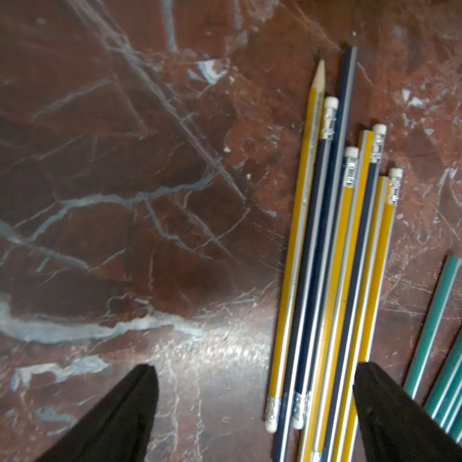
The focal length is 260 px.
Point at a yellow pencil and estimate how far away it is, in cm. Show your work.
Position in the image: (319, 81)
Edge pixels: (269, 432), (321, 59)
Size in the image = √((321 − 269)² + (432 − 59)²) = 377 px
Physical size ≈ 18.6 cm
Distance = focal length × physical size / size in the image = 260 × 18.6 / 377 = 12.8 cm
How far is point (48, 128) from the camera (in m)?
0.104
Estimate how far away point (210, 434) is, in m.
0.137
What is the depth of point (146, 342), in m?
0.123
